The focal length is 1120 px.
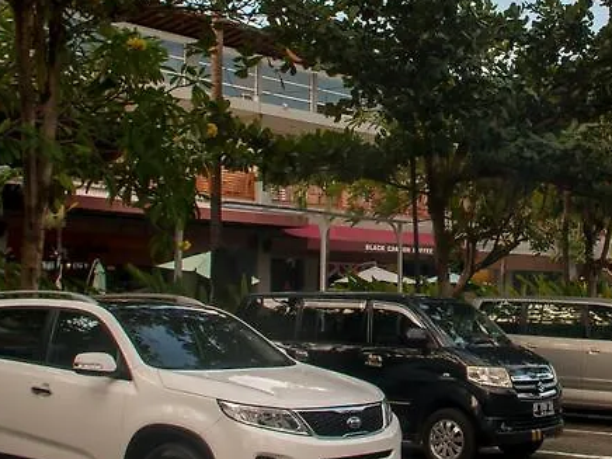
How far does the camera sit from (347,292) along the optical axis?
1262 cm

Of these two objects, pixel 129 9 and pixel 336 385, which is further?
pixel 129 9

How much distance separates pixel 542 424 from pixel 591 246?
37.4 feet

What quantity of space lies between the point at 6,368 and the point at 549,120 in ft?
32.7

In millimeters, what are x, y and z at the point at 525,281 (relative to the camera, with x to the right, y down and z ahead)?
(5031, 1200, 25519)

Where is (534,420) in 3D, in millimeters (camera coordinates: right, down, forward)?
(2361, 1975, 11600)

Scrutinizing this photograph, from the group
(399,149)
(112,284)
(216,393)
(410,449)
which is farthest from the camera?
(112,284)

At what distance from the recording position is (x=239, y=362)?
8615 millimetres

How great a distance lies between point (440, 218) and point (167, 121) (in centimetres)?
479

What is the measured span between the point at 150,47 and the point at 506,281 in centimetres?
2078

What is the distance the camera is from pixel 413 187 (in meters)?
16.7

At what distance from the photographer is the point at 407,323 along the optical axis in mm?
12057

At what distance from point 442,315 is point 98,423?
5107 millimetres

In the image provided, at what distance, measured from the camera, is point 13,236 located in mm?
25272

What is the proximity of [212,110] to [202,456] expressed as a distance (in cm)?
685

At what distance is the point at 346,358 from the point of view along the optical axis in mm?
12229

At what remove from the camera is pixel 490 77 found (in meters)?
14.7

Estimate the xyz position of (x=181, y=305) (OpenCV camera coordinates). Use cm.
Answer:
(-99, 60, 933)

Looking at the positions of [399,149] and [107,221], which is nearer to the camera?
[399,149]

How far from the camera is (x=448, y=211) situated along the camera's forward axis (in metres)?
18.3

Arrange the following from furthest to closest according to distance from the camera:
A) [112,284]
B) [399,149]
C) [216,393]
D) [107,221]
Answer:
[107,221] > [112,284] > [399,149] > [216,393]

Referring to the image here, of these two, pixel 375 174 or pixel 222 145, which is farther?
pixel 375 174

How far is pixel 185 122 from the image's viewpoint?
13805 mm
